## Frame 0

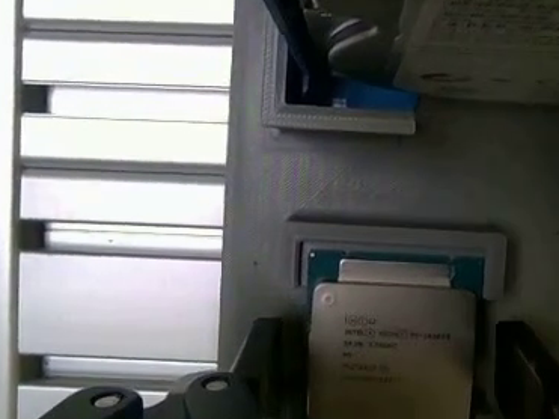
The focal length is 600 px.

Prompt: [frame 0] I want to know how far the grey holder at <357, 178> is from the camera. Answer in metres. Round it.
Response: 0.16 m or so.

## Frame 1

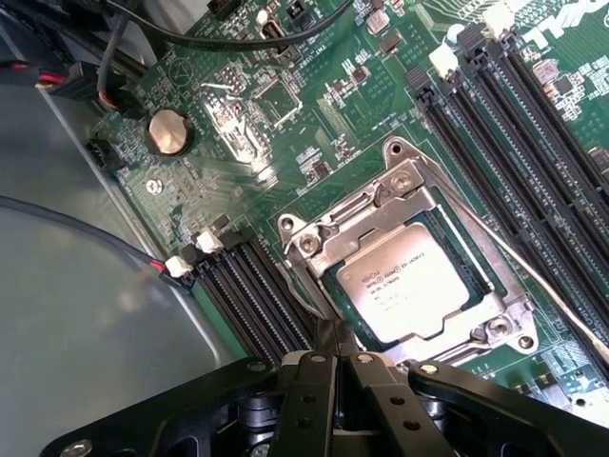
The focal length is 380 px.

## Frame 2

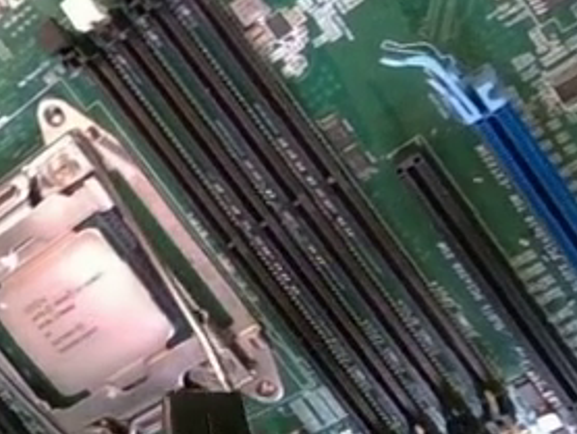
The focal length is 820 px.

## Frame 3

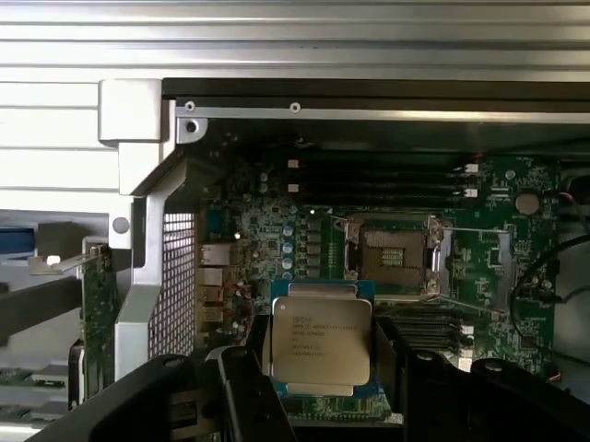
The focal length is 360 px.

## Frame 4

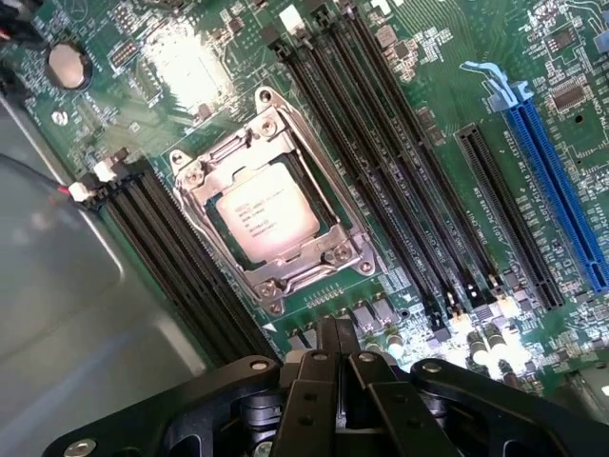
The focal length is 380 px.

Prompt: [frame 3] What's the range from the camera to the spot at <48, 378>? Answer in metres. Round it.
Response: 0.33 m from the camera.

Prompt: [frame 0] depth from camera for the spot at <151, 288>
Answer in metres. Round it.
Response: Close to 0.18 m.

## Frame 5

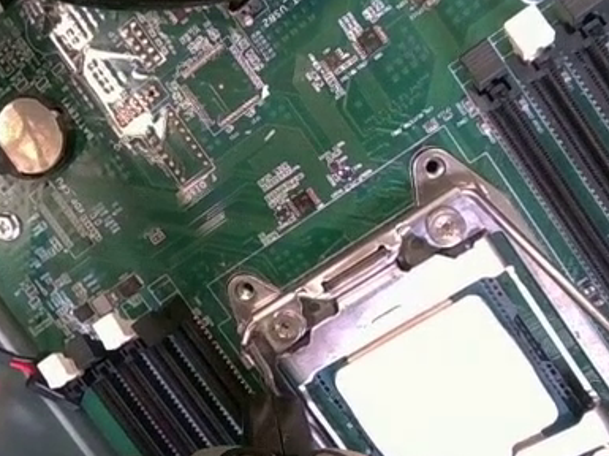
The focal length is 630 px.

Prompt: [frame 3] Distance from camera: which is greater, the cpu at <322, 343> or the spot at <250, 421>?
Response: It would be the cpu at <322, 343>.

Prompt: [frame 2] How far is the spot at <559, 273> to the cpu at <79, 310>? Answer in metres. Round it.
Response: Close to 0.12 m.

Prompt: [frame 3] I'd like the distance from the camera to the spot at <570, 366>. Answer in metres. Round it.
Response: Roughly 0.32 m from the viewpoint.

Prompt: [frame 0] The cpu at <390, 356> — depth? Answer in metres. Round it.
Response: Estimated at 0.15 m.

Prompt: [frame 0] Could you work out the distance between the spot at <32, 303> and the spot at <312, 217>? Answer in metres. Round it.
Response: Roughly 0.09 m.

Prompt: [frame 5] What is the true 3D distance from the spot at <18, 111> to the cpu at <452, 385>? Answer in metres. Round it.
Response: Close to 0.13 m.

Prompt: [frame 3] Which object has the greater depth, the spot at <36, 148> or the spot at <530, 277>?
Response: The spot at <36, 148>, I'd say.

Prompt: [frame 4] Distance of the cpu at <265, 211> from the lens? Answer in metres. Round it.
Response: It's about 0.18 m away.

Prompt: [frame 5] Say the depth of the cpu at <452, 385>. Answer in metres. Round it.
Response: That's 0.15 m.

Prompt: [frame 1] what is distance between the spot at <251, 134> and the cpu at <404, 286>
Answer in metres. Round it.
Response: It's about 0.09 m.

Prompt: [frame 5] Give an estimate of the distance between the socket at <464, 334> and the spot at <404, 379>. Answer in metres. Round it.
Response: Somewhere around 0.02 m.

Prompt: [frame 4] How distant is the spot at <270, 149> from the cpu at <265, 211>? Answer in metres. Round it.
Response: They're about 0.03 m apart.

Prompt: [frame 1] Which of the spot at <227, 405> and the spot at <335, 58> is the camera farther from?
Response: The farther one is the spot at <335, 58>.

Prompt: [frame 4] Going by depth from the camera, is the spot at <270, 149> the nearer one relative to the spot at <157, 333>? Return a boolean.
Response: True

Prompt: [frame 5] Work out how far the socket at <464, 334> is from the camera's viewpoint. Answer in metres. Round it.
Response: Somewhere near 0.15 m.

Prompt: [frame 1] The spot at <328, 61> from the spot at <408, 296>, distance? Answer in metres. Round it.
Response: Roughly 0.10 m in a straight line.

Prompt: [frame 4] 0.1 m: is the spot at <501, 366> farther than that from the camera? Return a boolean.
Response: True

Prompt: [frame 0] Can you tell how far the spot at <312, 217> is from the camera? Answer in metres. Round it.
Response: I'd say 0.16 m.

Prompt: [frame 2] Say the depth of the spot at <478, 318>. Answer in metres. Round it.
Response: Roughly 0.22 m.

